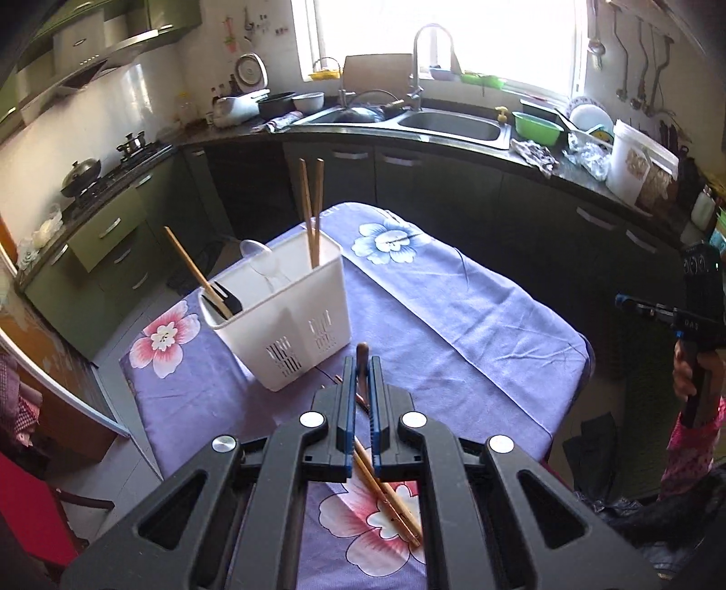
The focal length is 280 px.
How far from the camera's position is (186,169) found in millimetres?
1349

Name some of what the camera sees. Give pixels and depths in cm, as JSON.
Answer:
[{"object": "cloth", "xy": [477, 327], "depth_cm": 37.9}, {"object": "white caddy", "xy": [290, 317], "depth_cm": 26.6}]

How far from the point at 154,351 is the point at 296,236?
0.350 m

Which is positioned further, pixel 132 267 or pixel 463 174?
pixel 132 267

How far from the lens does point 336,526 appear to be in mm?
224

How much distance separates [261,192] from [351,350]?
1135mm

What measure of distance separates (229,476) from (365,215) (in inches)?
22.74

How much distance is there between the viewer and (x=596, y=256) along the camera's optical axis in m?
0.618

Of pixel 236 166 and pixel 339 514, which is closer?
pixel 339 514

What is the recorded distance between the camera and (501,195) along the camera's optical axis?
692mm

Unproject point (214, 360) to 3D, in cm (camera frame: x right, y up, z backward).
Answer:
(-22.1, -9.5, -37.3)

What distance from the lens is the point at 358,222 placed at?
57.0 centimetres

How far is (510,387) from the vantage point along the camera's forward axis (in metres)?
0.312

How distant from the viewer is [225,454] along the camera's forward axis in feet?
0.190

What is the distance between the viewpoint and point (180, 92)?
138.1 centimetres

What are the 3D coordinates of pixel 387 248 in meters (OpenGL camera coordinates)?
(0.049, 0.090, -0.507)

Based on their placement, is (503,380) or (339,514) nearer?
(339,514)

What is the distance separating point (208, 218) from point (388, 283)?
1.721 m
